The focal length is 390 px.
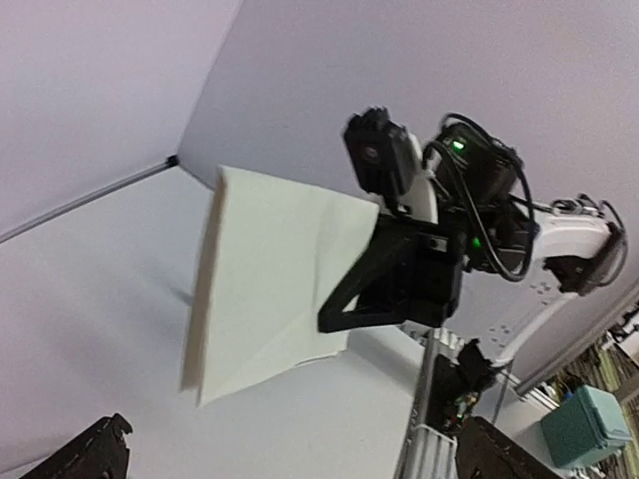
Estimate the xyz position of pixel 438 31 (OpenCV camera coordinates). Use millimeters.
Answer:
(222, -378, 623)

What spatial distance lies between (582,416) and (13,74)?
4.006 feet

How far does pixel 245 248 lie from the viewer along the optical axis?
5.87 inches

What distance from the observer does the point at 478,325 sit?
858mm

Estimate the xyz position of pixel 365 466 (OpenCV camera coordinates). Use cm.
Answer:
(7.4, 34.4, 52.0)

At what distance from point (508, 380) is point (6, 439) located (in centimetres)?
102.5

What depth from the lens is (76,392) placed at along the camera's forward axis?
1.261 ft

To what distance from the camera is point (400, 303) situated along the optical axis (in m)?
0.262

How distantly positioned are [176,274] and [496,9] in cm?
73.8

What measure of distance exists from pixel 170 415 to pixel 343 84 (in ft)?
2.105

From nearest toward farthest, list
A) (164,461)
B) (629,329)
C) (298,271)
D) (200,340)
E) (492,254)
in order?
(200,340) < (298,271) < (492,254) < (164,461) < (629,329)

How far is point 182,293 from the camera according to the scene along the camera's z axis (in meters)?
0.604

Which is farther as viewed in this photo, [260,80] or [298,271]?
[260,80]

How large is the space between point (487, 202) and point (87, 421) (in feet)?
1.590

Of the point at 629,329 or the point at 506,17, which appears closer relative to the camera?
the point at 506,17

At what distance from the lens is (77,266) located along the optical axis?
52.1 centimetres

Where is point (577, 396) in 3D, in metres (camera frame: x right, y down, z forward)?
(0.618, 0.364, 0.735)

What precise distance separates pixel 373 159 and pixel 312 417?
17.45 inches

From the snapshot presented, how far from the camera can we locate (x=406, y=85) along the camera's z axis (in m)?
0.683

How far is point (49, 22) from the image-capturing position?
0.354 meters

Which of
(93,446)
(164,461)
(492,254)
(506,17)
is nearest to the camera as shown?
(93,446)

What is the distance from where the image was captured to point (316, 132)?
774mm

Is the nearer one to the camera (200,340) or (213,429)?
(200,340)
